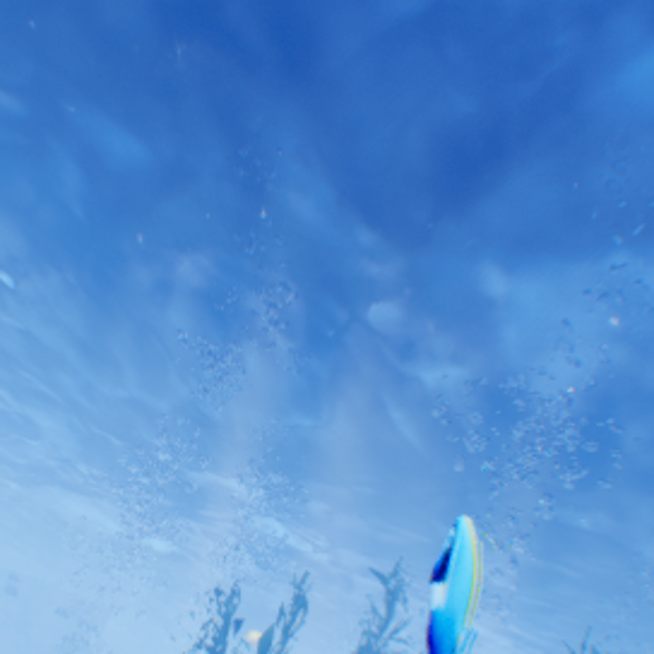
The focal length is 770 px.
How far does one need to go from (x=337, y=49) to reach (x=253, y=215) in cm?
343

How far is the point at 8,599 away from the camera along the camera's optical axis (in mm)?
40335

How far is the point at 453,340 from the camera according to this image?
13910 millimetres

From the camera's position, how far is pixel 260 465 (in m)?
21.2

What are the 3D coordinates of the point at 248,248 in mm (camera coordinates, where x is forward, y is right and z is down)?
(13623, -1422, -1243)

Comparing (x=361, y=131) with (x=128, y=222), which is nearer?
(x=361, y=131)

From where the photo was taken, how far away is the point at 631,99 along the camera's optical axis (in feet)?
31.3

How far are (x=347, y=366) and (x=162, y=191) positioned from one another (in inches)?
199

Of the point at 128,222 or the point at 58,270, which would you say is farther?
the point at 58,270

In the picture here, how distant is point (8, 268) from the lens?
55.1 feet

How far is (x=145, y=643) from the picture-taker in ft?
212

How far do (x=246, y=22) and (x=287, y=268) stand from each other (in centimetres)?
446

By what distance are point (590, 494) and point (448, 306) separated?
6.21 meters

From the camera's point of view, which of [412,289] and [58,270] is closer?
[412,289]

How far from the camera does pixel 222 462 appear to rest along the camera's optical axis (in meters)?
22.0

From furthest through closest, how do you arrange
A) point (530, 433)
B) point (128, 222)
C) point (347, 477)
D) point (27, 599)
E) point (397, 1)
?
point (27, 599)
point (347, 477)
point (530, 433)
point (128, 222)
point (397, 1)

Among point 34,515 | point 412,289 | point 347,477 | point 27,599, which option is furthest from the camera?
point 27,599

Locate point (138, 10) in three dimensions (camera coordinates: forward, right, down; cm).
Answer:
(1045, -248, -390)

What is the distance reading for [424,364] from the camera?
14.8m

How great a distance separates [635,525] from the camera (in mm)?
17121

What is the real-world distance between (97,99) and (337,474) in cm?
1151

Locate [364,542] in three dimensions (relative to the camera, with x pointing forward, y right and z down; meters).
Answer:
(23.52, 1.10, 6.74)

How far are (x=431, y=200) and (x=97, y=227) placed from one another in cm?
641
